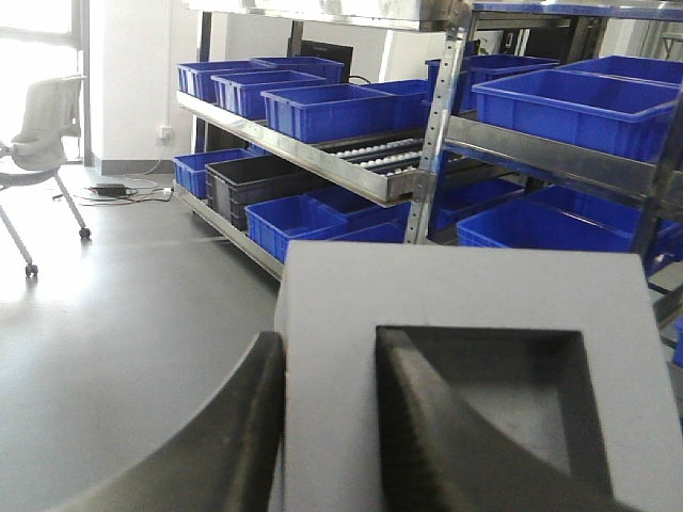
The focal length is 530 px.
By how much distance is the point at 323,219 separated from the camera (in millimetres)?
2445

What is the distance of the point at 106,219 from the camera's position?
3.050 meters

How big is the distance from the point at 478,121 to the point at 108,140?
3.039 m

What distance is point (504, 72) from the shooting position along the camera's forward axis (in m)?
1.724

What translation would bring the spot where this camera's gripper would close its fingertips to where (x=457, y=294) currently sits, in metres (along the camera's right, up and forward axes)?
(0.030, 0.015, 0.006)

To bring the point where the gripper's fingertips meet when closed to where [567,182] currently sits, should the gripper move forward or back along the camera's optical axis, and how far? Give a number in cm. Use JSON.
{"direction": "forward", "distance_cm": 120.1}

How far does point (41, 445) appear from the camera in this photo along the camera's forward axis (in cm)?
147.2

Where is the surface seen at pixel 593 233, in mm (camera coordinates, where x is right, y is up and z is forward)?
(775, 0, 1569)

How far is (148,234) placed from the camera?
2.952 m

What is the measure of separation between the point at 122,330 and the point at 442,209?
129.5cm

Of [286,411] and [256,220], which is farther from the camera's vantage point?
[256,220]

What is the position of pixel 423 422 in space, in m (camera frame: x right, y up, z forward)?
(0.014, -0.029, 0.081)

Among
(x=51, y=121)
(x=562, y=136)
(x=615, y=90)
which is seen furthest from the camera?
(x=51, y=121)

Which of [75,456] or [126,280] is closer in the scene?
[75,456]

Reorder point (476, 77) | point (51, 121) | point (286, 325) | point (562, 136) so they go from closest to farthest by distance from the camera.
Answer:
1. point (286, 325)
2. point (562, 136)
3. point (476, 77)
4. point (51, 121)

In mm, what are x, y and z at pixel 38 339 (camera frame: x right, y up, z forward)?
(-1057, -387, 1923)

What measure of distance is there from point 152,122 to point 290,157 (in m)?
2.178

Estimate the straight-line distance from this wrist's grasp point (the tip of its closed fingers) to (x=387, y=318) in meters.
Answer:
0.017

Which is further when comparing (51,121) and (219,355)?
(51,121)

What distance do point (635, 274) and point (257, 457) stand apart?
0.349 feet

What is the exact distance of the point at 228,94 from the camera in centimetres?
246.0

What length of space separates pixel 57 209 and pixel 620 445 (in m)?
3.397

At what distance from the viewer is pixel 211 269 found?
2.633 meters

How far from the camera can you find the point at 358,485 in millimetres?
105

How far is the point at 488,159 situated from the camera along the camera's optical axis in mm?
1520

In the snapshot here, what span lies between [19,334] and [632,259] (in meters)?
2.195

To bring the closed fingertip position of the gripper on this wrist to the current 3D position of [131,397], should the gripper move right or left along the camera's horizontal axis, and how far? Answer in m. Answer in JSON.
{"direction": "left", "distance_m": 0.640}
